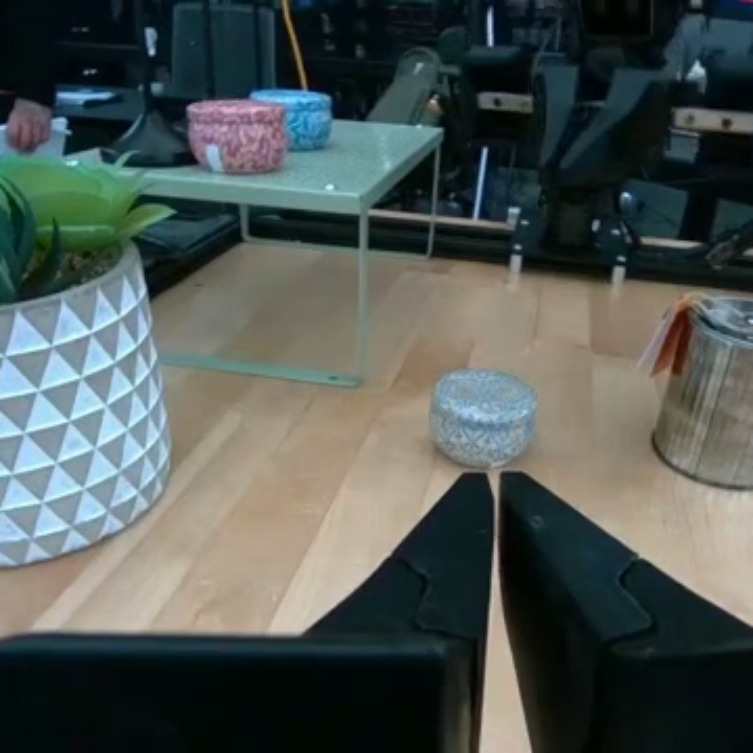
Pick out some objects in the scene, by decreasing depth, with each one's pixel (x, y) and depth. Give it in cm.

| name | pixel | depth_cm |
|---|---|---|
| blue patterned round tin | [308, 113] | 51.5 |
| red patterned round tin | [224, 137] | 41.7 |
| blue patterned round tin | [486, 419] | 37.1 |

